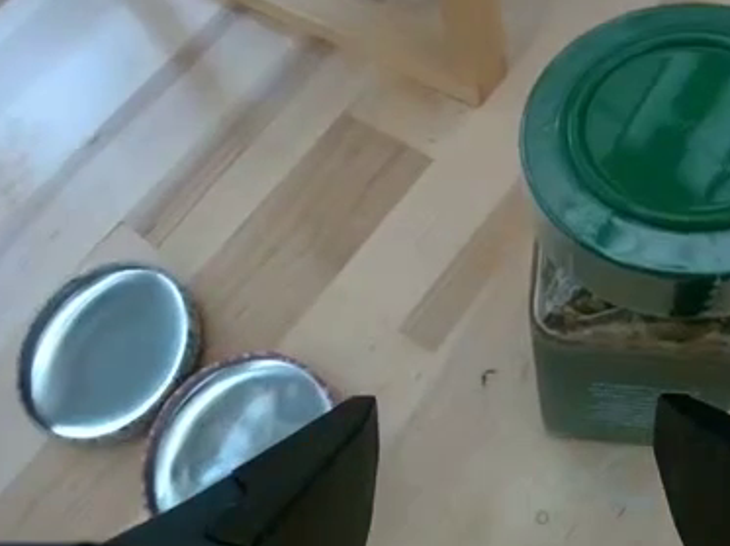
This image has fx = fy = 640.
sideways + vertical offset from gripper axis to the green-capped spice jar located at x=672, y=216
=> right: 1.8 centimetres; up: 4.1 centimetres
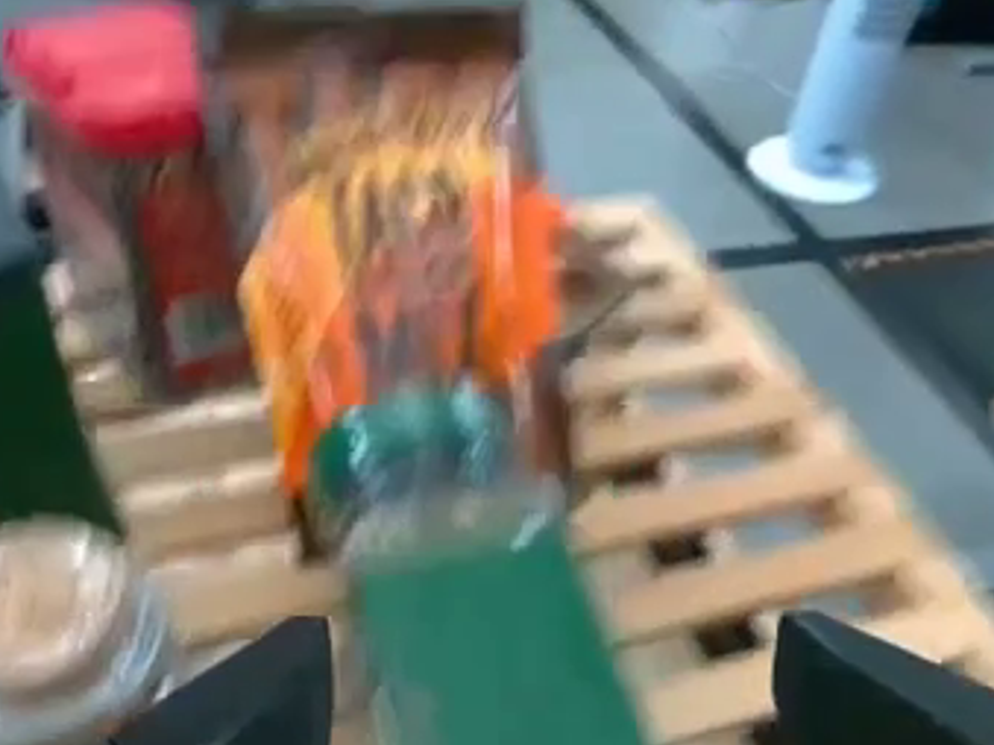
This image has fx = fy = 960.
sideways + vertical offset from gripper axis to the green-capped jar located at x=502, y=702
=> left: 0.4 centimetres; down: 2.7 centimetres
